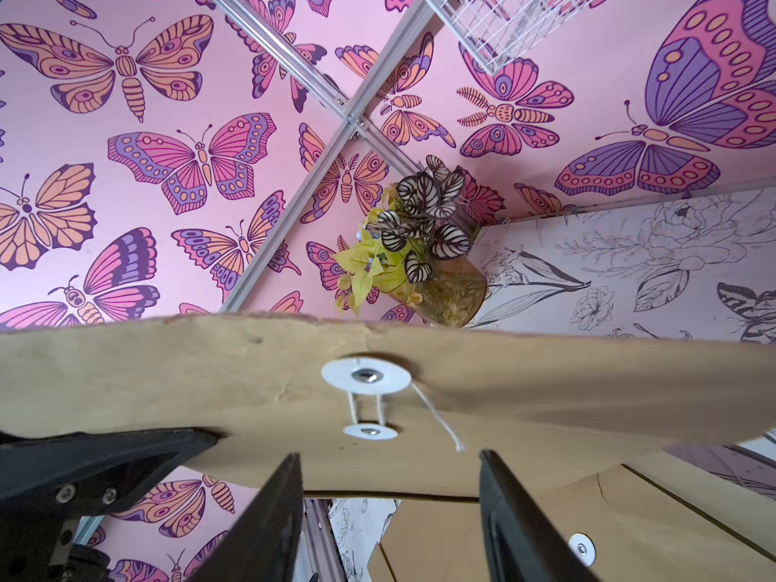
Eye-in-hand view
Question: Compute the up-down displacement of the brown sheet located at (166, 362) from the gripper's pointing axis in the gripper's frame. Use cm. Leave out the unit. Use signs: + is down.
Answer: -3.2

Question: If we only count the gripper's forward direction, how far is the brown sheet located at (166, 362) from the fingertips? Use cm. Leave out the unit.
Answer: 0.7

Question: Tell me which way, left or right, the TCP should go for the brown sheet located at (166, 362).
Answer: left

